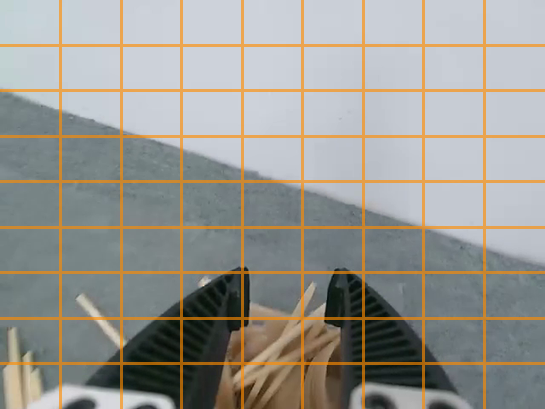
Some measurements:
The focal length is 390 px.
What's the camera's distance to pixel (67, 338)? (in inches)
13.7
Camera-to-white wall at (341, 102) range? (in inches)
16.6
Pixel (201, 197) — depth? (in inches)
18.4
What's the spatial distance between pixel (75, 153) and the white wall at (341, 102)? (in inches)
12.4
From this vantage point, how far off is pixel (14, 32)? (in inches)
17.2
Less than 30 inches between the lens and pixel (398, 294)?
yes
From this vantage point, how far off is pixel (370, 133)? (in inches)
17.6
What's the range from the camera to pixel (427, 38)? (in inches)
13.7
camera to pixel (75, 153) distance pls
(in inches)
18.2
